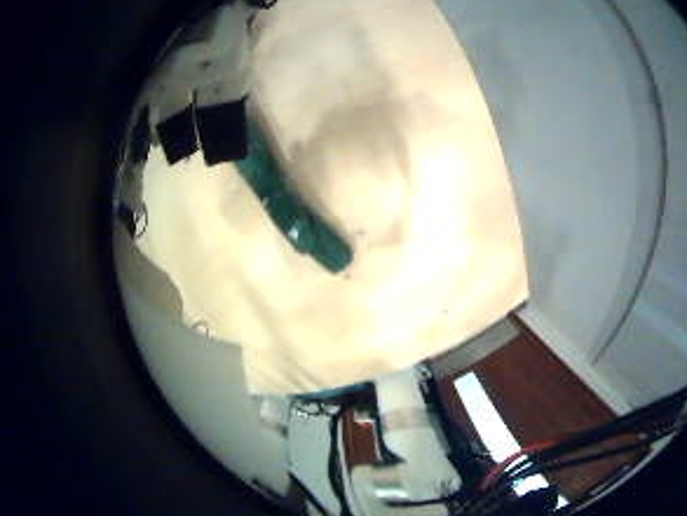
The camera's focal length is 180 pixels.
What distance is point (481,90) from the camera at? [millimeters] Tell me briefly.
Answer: Seen from the camera, point (481,90) lies at a depth of 115 millimeters.
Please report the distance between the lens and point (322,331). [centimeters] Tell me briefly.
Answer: From where the picture was taken, point (322,331) is about 33.3 centimeters away.
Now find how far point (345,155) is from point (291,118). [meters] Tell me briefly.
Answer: From point (291,118) to point (345,155) it is 0.089 meters.
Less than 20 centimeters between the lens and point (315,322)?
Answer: no
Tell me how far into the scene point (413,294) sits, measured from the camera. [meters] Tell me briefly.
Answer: Relative to the camera, point (413,294) sits at a depth of 0.258 meters.
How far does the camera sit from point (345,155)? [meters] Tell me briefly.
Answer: Point (345,155) has a depth from the camera of 0.197 meters.
